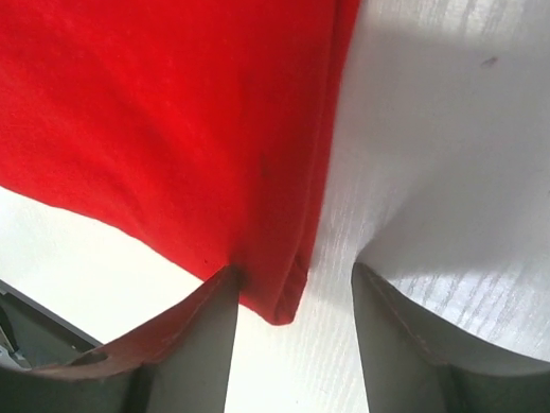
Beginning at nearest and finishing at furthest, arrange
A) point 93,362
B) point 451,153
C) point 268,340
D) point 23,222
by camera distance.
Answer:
point 93,362
point 451,153
point 268,340
point 23,222

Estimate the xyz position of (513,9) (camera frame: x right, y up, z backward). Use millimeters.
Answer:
(54, 45, -90)

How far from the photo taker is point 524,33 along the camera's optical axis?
0.298 ft

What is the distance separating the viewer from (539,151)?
10.3 cm

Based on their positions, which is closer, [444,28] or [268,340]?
[444,28]

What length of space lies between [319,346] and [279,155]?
0.107 metres

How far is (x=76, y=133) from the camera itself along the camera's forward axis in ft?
0.573

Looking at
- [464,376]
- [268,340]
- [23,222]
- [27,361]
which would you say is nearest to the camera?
[464,376]

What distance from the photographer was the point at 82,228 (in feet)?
0.782

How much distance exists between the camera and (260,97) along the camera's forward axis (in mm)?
125

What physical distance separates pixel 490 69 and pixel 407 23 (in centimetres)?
2.3

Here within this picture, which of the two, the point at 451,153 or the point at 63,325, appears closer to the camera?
the point at 451,153

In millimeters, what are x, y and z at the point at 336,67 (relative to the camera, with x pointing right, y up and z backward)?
(17, 37, -111)

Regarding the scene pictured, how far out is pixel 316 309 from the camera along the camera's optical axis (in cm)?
18.1

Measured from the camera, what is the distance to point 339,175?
0.439ft

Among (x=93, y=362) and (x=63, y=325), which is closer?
(x=93, y=362)

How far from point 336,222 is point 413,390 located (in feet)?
0.246

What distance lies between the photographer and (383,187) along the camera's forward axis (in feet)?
0.424

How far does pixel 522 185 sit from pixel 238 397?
0.225 metres

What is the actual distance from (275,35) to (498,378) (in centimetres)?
9.6

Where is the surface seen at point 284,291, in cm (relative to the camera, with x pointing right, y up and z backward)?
(0.5, -3.5, -16.8)

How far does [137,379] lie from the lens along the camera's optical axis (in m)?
0.069

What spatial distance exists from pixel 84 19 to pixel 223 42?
5.4 centimetres
